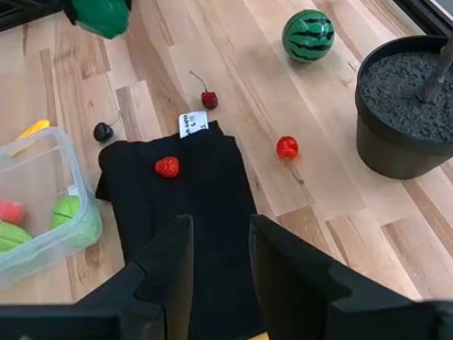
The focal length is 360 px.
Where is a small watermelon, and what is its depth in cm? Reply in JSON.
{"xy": [308, 35], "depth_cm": 42.4}
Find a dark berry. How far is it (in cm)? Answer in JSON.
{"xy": [103, 131], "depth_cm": 44.9}
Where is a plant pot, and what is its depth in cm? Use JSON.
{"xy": [434, 101], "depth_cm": 31.4}
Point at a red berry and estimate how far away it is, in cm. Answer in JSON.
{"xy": [166, 167], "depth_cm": 39.9}
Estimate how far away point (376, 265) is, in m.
0.333
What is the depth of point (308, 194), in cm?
37.8
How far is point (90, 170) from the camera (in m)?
0.438
